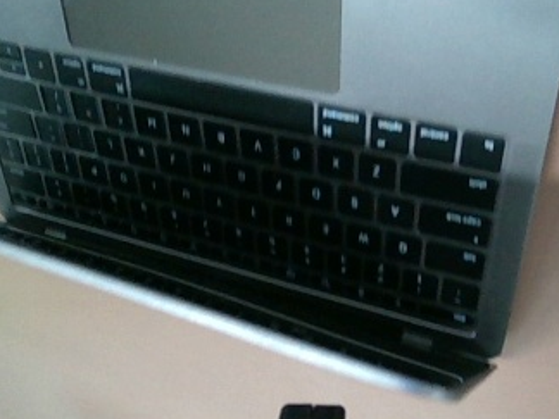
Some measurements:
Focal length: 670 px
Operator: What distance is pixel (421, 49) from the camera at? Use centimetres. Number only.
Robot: 25
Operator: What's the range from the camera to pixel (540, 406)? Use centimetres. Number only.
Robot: 32
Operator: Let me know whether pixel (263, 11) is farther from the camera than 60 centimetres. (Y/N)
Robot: N.
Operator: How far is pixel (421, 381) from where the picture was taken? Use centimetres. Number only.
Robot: 29
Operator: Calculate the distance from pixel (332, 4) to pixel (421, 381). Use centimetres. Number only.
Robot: 17
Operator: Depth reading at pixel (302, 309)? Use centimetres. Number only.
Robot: 35
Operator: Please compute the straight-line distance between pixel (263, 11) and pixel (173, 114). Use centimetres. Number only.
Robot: 7
